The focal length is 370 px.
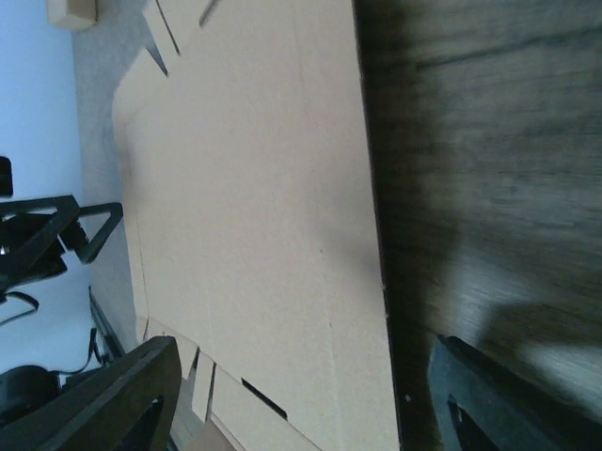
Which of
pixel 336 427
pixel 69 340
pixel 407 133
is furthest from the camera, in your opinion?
pixel 69 340

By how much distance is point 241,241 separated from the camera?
187 mm

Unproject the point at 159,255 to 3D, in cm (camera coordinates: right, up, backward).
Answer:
(-12.1, -2.6, -31.6)

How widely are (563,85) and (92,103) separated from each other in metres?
0.57

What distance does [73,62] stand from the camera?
0.60m

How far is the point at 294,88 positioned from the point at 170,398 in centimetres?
11.2

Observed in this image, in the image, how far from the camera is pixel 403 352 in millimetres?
118

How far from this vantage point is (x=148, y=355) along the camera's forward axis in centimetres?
8.3

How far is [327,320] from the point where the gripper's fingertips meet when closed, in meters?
0.04

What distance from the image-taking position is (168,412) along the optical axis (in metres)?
0.10

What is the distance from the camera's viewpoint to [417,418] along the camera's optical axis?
11.6 cm

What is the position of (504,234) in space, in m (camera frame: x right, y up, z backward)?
(0.050, -0.002, -0.089)

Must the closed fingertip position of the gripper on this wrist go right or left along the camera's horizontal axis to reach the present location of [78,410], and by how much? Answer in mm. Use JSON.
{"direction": "left", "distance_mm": 38}

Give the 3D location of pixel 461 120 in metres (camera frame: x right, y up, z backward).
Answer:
(0.042, 0.027, -0.095)

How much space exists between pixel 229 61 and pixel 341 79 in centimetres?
8.4

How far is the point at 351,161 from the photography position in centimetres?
11.8

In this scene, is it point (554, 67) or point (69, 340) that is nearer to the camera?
point (554, 67)

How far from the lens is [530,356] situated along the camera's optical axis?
8.7cm

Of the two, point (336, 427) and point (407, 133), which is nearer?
point (407, 133)

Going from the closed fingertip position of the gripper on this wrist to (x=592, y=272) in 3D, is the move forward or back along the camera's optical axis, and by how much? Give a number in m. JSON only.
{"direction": "back", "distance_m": 0.019}

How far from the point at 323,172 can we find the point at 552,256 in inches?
2.88

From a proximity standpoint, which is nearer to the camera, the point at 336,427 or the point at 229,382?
the point at 336,427

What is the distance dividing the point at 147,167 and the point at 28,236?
120 millimetres

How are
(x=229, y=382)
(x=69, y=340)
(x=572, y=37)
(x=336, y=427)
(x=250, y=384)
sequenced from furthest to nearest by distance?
(x=69, y=340) → (x=229, y=382) → (x=250, y=384) → (x=336, y=427) → (x=572, y=37)

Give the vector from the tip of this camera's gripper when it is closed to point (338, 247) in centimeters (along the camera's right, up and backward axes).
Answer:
(1.2, 2.7, -3.2)

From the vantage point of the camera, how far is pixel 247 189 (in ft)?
0.58
